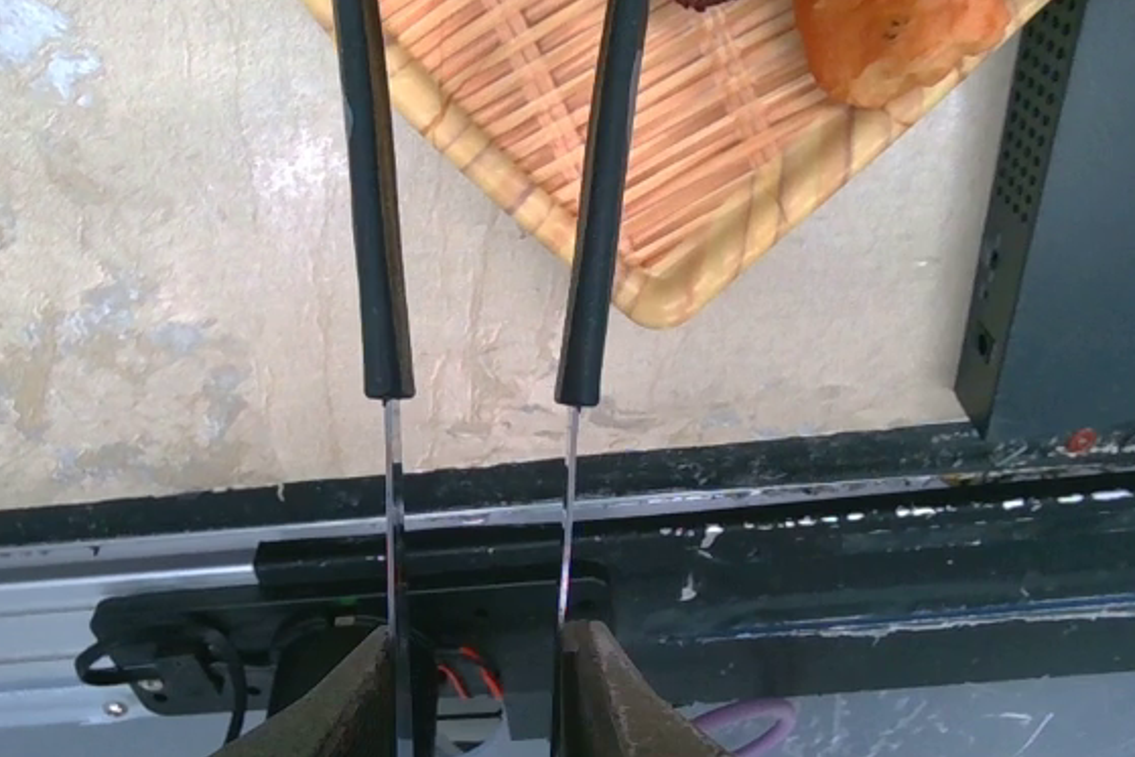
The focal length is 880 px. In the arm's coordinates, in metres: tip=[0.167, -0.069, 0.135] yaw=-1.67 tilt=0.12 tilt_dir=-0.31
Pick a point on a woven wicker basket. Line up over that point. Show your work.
Woven wicker basket: pixel (752, 147)
Where the gripper would land: (499, 263)
Error right in the image ≈ 0.058 m
Error up in the image ≈ 0.043 m
Image right, in the arm's axes = (cos(yaw), sin(yaw)) = (cos(-1.67), sin(-1.67)) = (-0.099, -0.995)
Image up, in the arm's axes = (-sin(yaw), cos(yaw)) = (0.995, -0.099)
Move = error right × image right + error up × image up = 0.058 × (-0.099, -0.995) + 0.043 × (0.995, -0.099) = (0.037, -0.062) m
New position = tip + move = (0.167, -0.069) + (0.037, -0.062) = (0.204, -0.131) m
Length of the move = √(0.037² + (-0.062)²) = 0.072 m
Already lined up (within 0.02 m)? 0.072 ≥ 0.02, so no
